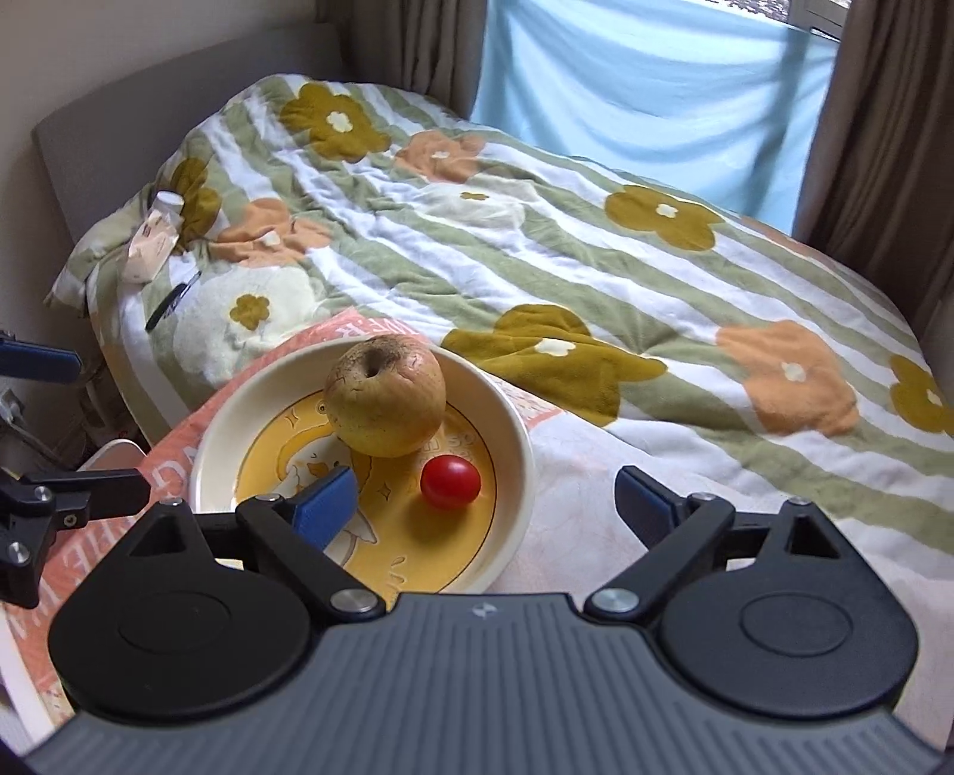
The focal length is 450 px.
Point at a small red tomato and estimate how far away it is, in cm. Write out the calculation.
Pixel: (448, 477)
Edges: (420, 481), (480, 481)
Size in pixels = 480 - 420 = 60 px
True size ≈ 3.3 cm
Depth = focal length · true size / size in pixels = 450 · 3.3 / 60 = 24.8 cm
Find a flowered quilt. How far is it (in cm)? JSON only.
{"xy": [663, 316], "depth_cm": 68.1}
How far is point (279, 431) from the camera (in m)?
0.276
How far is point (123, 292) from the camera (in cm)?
66.7
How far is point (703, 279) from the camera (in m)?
0.751
